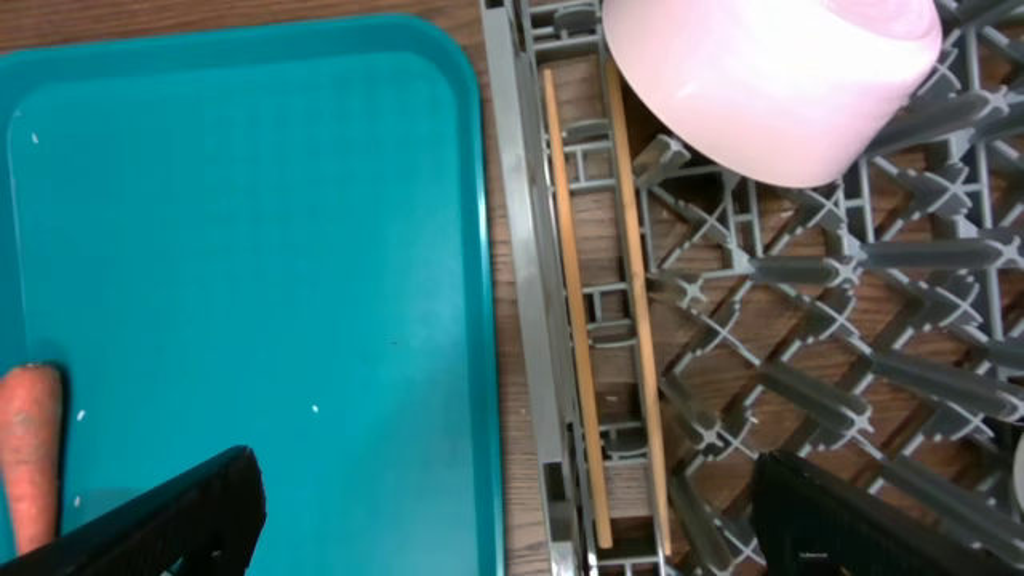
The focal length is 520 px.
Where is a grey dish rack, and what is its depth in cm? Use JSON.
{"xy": [820, 399], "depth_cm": 19.7}
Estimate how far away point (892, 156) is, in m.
0.25
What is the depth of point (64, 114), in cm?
30.4
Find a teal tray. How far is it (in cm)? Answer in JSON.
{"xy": [240, 240], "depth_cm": 29.7}
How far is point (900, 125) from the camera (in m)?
0.21
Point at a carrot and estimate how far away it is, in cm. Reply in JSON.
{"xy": [29, 456], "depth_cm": 29.3}
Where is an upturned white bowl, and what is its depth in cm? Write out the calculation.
Position in the image: (768, 80)
Endpoints: (636, 94), (911, 94)
Apparent size = 911 - 636 = 275 px
True size ≈ 8.8 cm
Depth = focal length × true size / apparent size = 520 × 8.8 / 275 = 16.6 cm
